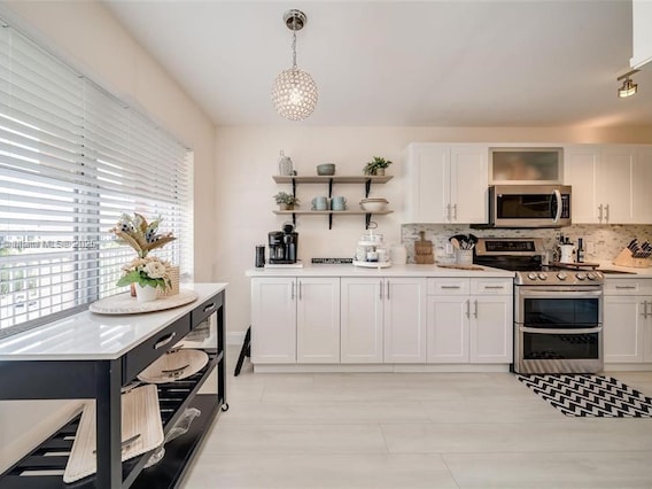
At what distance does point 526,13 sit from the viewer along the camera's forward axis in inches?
69.0

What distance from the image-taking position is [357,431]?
1955mm

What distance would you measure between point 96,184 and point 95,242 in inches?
13.0

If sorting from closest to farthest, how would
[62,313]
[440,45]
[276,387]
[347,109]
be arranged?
[62,313] < [440,45] < [276,387] < [347,109]

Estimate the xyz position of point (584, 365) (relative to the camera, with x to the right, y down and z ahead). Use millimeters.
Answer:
(2362, 1112, 2871)

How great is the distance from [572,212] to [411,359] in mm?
2266

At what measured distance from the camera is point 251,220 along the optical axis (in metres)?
3.44

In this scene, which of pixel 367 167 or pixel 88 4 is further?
pixel 367 167

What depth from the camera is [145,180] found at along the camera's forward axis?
2151 mm

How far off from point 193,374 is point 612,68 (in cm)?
367

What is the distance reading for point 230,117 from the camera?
3143 mm

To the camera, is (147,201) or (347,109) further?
(347,109)

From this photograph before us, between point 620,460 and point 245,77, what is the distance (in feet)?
11.4

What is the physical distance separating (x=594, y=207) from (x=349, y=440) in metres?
3.39

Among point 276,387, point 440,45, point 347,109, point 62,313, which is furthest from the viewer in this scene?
point 347,109

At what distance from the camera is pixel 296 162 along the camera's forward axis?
11.2 feet

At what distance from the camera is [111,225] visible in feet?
5.87

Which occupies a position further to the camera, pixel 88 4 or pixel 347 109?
pixel 347 109

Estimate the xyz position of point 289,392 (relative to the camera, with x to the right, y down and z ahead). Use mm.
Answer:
(-302, 1203, 2441)

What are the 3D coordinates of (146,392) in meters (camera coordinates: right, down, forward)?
(-0.93, 0.76, 1.51)

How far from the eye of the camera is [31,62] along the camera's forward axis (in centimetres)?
124

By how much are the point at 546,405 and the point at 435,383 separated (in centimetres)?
78

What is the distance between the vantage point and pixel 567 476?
164cm
